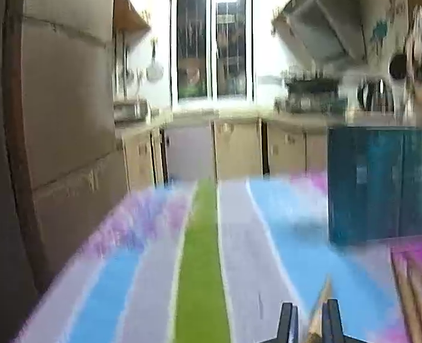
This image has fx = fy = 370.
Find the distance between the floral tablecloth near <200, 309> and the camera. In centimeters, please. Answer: approximately 30.8 centimeters
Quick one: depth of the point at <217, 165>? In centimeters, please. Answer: approximately 307.3 centimeters
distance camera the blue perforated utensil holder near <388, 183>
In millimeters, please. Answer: approximately 347 millimeters
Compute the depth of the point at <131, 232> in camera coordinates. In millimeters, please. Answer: approximately 542 millimeters
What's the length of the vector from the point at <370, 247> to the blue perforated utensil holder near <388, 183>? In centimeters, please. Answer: approximately 7.9 centimeters
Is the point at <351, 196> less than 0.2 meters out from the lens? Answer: no
